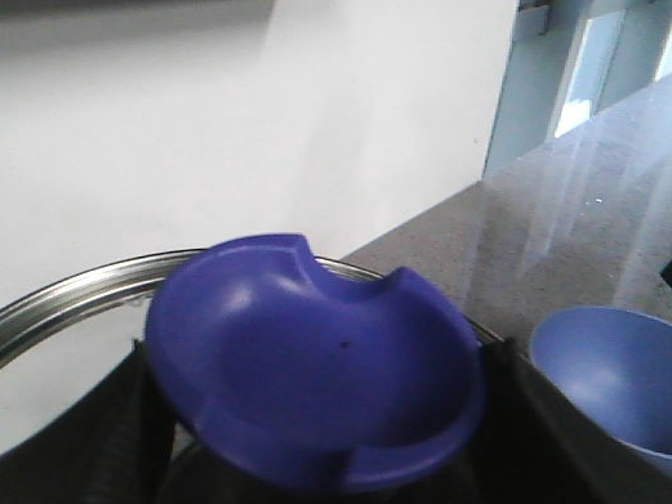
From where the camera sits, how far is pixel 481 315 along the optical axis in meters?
0.591

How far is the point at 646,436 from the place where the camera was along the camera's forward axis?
474 millimetres

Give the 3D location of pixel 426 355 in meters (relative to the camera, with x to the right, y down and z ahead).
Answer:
(0.017, 0.020, 0.123)

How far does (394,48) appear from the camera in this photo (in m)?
0.566

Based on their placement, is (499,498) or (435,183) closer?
(499,498)

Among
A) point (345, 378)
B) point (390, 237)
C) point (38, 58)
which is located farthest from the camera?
point (390, 237)

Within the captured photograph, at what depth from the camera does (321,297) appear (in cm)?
13.4

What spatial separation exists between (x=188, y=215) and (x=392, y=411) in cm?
37.0

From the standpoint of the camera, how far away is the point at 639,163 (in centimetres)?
91.7

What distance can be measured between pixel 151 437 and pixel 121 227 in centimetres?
34.3

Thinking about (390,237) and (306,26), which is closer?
(306,26)

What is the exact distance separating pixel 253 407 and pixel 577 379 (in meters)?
0.436

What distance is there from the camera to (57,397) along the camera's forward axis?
1.137 ft

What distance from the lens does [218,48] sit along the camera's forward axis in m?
0.421

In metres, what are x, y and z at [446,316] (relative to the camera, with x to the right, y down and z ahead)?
(0.022, 0.013, 0.126)

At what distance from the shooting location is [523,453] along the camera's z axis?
3.70 inches

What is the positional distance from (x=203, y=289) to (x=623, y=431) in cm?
44.0

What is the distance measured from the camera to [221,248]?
0.425 feet

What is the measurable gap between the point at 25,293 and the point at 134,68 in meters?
0.150

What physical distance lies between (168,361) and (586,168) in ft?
2.898

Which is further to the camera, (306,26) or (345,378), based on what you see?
(306,26)

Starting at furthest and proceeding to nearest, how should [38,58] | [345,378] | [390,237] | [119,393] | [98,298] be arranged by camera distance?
[390,237]
[38,58]
[98,298]
[345,378]
[119,393]

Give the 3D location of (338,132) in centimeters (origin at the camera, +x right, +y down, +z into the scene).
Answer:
(0.2, -10.7, 55.9)
